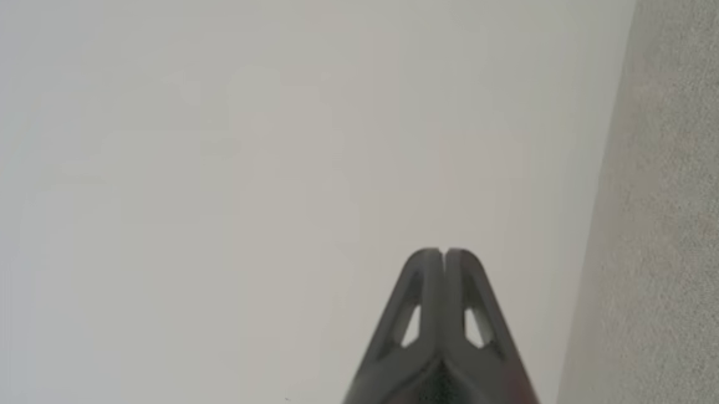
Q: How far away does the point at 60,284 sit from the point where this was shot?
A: Approx. 72.8 cm.
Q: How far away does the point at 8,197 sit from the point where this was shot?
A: Approx. 67.6 cm.
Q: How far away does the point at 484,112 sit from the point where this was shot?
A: Approx. 61.6 cm.
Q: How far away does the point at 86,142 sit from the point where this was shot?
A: Approx. 64.4 cm.
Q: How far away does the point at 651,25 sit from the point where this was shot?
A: Approx. 31.2 cm.
